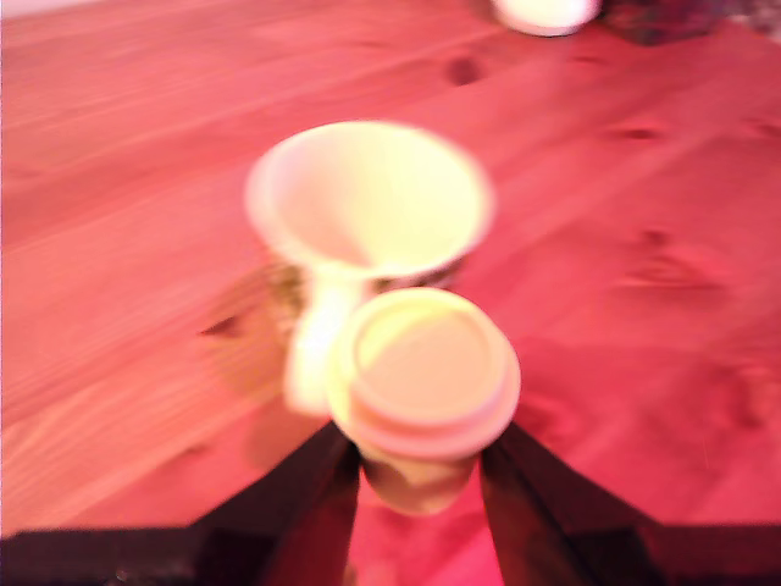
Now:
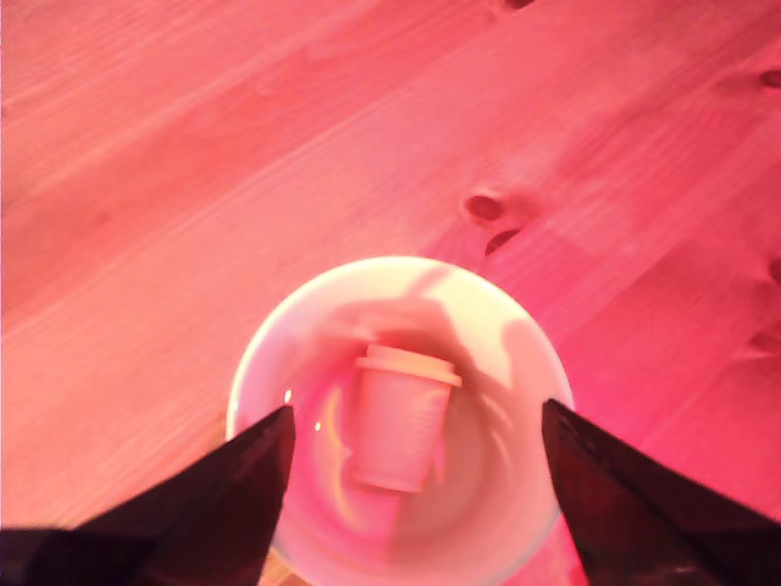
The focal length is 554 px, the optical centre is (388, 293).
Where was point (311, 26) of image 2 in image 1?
[311, 83]
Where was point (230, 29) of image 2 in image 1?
[252, 80]
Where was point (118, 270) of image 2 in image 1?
[151, 204]
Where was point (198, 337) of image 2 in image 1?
[208, 248]
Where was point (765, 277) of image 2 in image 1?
[638, 239]
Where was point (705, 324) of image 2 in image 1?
[599, 264]
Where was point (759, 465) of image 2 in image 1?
[647, 352]
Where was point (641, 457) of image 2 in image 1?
on the gripper
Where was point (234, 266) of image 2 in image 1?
[242, 208]
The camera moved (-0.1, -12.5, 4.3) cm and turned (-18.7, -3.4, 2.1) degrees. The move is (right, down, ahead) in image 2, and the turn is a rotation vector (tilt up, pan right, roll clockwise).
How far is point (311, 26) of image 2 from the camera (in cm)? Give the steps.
Match in image 1: (311, 83)
Lens distortion: small
With the camera's turn undone = (311, 83) rotated by (18.7, 3.4, -2.1) degrees = (319, -157)
Shift in y = -157 - 26 = -183 px
Pixels from centre = -157 - 293 = -450 px
Depth = (focal length * move down - pixels from centre * move ahead) / shift = (554 * (-12.5) - (-450) * 4.3) / (-183) = (-6925 - (-1935)) / (-183) = -4990 / (-183) = 27.3 cm
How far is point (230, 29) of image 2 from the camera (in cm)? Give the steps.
Match in image 1: (252, 80)
Lens distortion: small
With the camera's turn undone = (252, 80) rotated by (18.7, 3.4, -2.1) degrees = (249, -156)
Shift in y = -156 - 29 = -185 px
Pixels from centre = -156 - 293 = -449 px
Depth = (focal length * move down - pixels from centre * move ahead) / shift = (554 * (-12.5) - (-449) * 4.3) / (-185) = (-6925 - (-1930.7)) / (-185) = -4994.3 / (-185) = 27.0 cm
